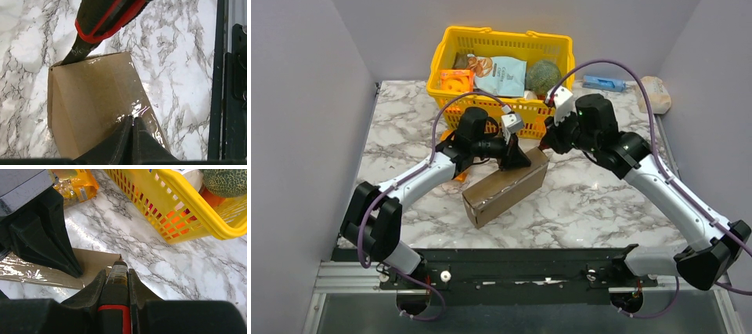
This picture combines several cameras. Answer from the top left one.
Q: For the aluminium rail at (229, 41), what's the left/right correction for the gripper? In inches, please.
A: right: 8.3 in
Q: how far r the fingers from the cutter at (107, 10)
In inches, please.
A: about 2.9 in
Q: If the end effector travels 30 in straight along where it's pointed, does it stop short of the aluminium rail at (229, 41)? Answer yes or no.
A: no
